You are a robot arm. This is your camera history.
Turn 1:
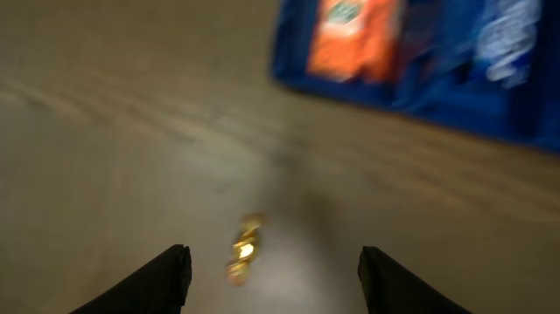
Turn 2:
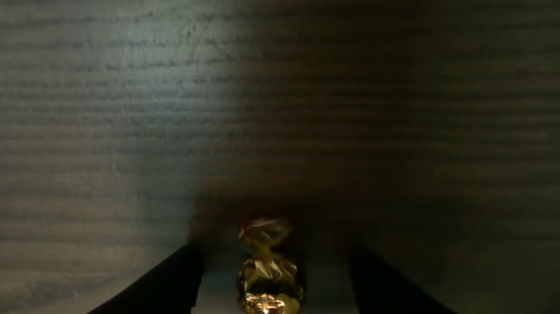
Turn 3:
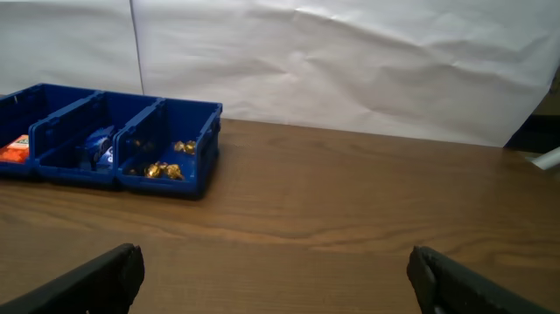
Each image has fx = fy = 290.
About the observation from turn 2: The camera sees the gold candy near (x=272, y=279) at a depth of 8.7 cm.
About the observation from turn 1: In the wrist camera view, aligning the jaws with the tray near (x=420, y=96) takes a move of 9.8 cm to the right and 1.8 cm up.
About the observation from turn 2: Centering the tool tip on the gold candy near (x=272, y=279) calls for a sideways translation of 0.2 cm to the left.
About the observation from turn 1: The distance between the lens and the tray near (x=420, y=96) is 20.3 cm.
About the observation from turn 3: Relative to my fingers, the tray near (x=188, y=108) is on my left.
